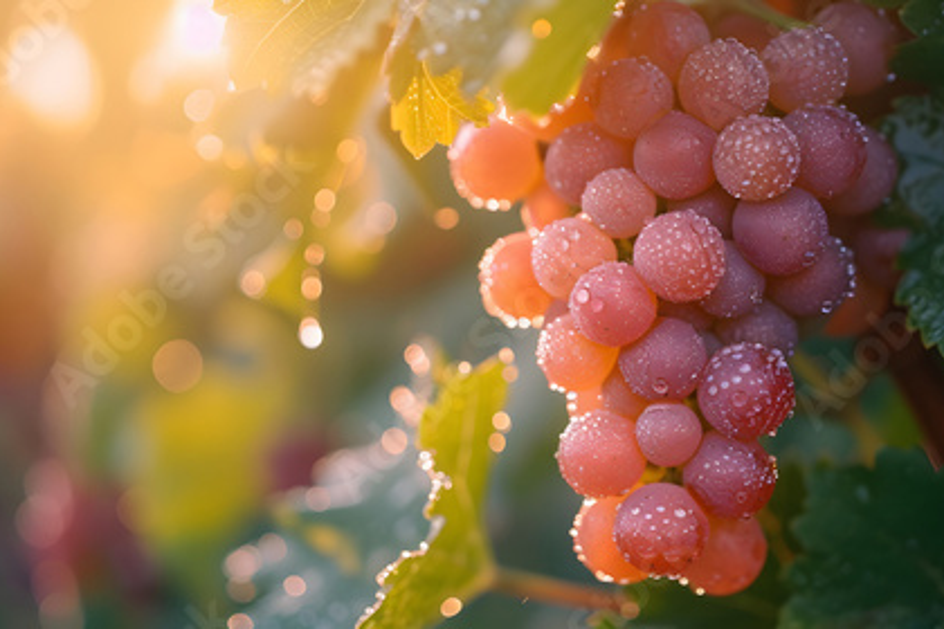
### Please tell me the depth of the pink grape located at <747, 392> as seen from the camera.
From the viewpoint of this photo, the pink grape located at <747, 392> is 287 mm away.

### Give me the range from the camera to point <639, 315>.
Relative to the camera, point <639, 315> sits at a depth of 290 mm.

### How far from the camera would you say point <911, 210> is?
The camera is separated from point <911, 210> by 321 mm.

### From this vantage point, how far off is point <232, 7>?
The camera sees point <232, 7> at a depth of 307 mm.

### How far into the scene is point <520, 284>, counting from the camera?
The depth of point <520, 284> is 317 mm.

